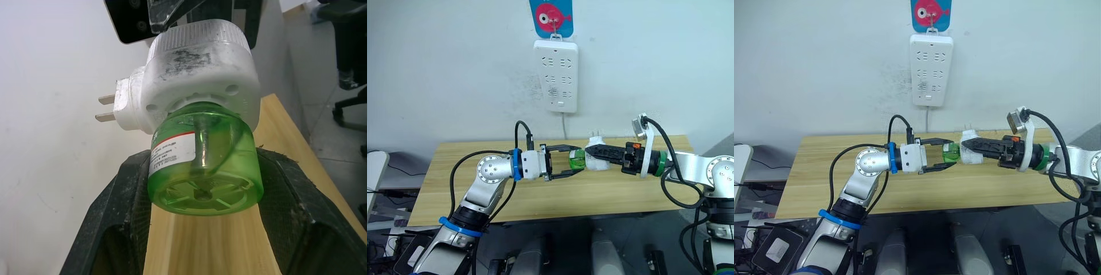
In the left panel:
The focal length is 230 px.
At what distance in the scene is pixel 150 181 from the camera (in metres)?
0.075

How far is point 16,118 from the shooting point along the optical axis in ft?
0.918

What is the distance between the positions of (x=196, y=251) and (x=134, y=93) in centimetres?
30.0

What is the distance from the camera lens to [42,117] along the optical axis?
31.6cm

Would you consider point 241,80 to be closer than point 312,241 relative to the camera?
No

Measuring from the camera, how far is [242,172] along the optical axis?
0.069 metres

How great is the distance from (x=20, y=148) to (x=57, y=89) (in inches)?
5.03

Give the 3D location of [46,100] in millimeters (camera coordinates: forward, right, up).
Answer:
(333, -202, 54)

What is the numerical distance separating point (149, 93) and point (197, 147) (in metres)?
0.031

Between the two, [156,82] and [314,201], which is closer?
[314,201]

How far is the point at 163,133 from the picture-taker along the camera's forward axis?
79mm

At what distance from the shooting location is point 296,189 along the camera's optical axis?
2.55 inches

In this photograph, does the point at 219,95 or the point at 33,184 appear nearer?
the point at 219,95

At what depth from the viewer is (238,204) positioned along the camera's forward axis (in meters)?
0.083

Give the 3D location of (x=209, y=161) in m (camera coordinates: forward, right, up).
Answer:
(0.068, 0.008, -0.007)

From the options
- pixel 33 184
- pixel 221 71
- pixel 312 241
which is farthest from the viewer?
pixel 33 184

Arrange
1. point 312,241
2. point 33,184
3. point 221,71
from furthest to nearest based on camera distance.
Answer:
point 33,184 → point 221,71 → point 312,241

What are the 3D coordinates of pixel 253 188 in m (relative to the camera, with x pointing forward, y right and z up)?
(0.073, 0.023, -0.017)

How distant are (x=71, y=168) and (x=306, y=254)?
1.082 ft

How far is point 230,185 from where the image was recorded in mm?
73

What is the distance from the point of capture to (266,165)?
3.14 inches

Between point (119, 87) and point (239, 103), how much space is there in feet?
0.192

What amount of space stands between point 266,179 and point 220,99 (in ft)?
0.117
